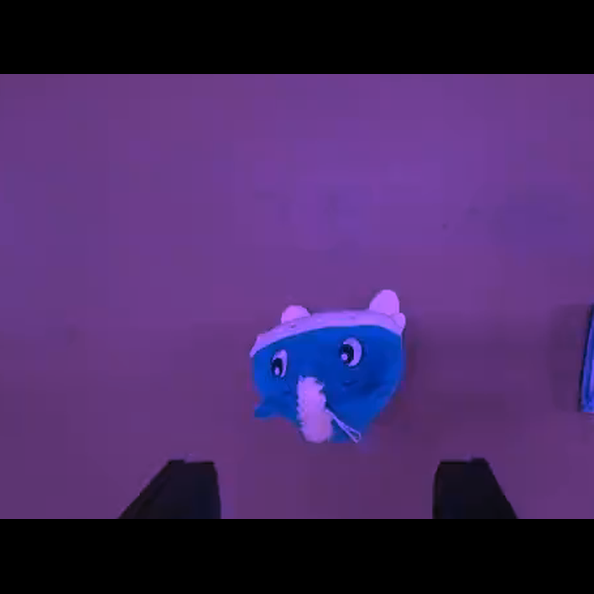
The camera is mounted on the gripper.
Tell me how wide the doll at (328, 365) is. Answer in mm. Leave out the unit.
138
